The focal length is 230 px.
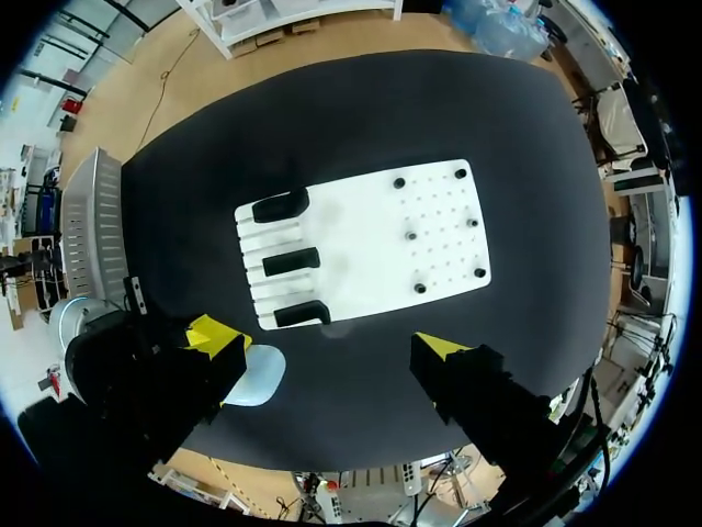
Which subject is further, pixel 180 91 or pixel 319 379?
pixel 180 91

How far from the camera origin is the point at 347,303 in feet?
0.863

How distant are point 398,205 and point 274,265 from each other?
0.151m

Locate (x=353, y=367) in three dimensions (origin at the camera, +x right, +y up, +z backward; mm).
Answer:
(22, -143, -276)

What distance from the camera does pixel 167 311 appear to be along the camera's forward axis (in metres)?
0.296

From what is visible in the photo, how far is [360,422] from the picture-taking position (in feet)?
0.928

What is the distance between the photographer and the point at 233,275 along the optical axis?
0.280 m

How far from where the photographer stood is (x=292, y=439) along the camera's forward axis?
0.295 meters

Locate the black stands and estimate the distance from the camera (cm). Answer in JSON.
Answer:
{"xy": [291, 261], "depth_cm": 24.3}

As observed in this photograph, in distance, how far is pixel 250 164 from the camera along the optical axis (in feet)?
0.878

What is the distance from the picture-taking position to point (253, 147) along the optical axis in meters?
0.266

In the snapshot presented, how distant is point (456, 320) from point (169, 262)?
1.365 feet

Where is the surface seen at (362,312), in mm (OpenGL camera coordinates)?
(30, -65, -262)

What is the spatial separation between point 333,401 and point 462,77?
0.512 metres

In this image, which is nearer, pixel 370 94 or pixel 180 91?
pixel 370 94

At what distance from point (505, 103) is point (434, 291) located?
1.027 ft

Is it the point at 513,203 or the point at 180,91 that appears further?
the point at 180,91

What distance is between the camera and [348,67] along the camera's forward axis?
0.806 feet
